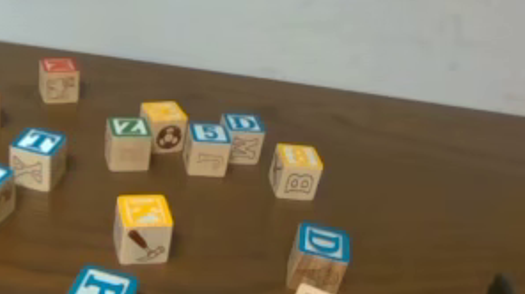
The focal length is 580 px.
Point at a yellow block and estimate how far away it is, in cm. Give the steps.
Location: (144, 208)
Endpoints: (119, 211), (171, 211)
Apparent size = 171 - 119 = 52 px
Physical size: about 3.1 cm
Depth = focal length * physical size / apparent size = 580 * 3.1 / 52 = 34.6 cm
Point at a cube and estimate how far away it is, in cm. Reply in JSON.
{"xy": [105, 289], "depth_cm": 28.7}
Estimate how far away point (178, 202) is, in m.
0.409
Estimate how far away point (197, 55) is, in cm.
61.1
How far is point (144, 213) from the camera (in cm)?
34.1
